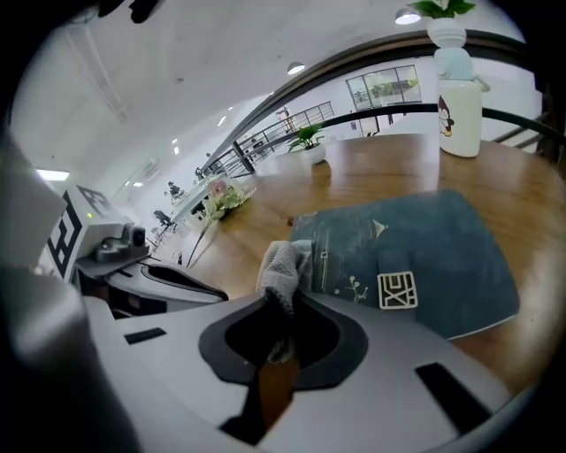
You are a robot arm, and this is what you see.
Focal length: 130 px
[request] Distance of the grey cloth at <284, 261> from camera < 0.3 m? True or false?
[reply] True
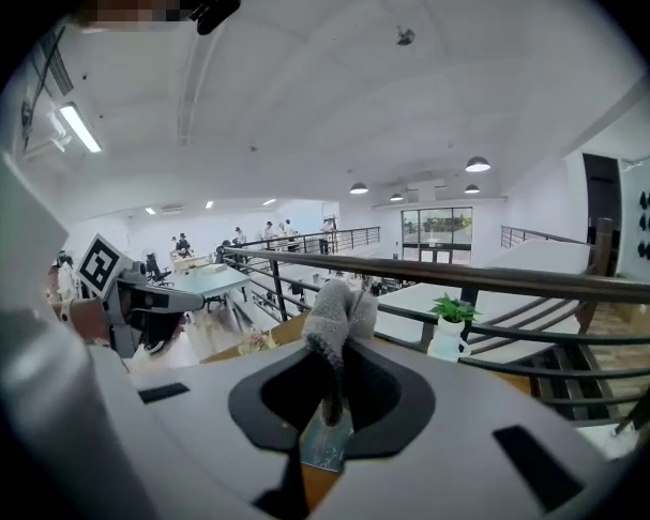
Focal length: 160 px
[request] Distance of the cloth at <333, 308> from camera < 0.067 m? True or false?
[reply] False
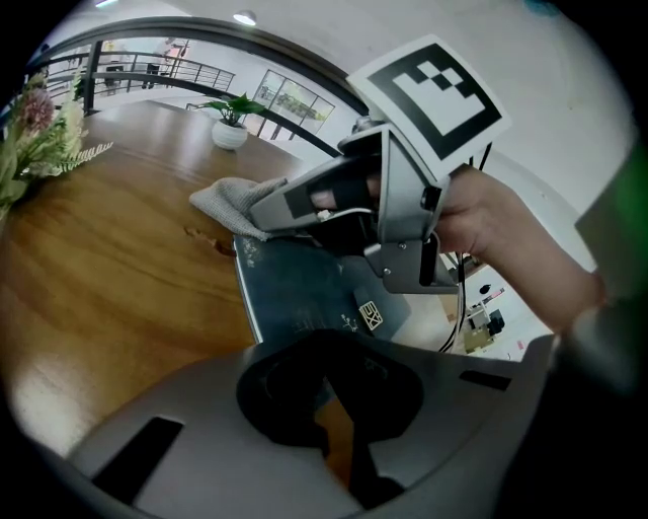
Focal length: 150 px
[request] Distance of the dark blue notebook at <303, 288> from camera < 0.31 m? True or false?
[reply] True
